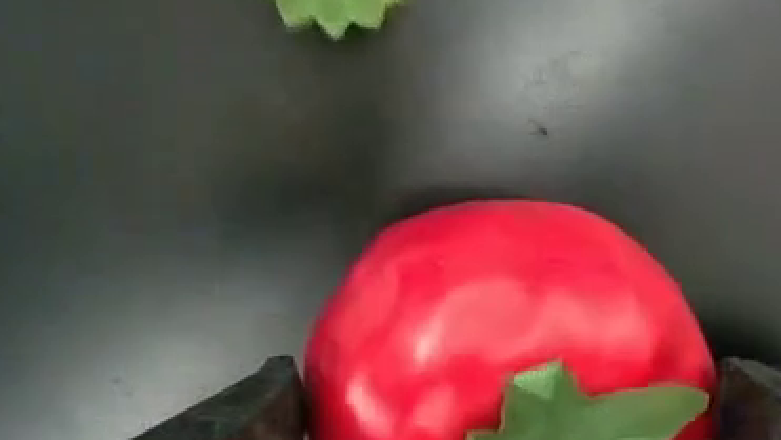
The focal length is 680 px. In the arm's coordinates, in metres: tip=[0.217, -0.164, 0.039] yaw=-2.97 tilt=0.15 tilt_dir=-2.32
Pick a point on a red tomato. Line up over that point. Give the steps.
Red tomato: at (487, 377)
Going straight down, the gripper lands at: (515, 386)
Offset right in the image ≈ -0.007 m
Offset up in the image ≈ 0.007 m
Image right, in the arm's axes = (cos(yaw), sin(yaw)) = (cos(-2.97), sin(-2.97)) = (-0.985, -0.171)
Image up, in the arm's axes = (-sin(yaw), cos(yaw)) = (0.171, -0.985)
Move = offset right × image right + offset up × image up = -0.007 × (-0.985, -0.171) + 0.007 × (0.171, -0.985) = (0.008, -0.006) m
Goal = tip + move = (0.217, -0.164) + (0.008, -0.006) = (0.225, -0.170) m
Length of the move = √(0.008² + (-0.006)²) = 0.010 m
Lined up before moving (within 0.02 m)? 0.010 < 0.02, so yes
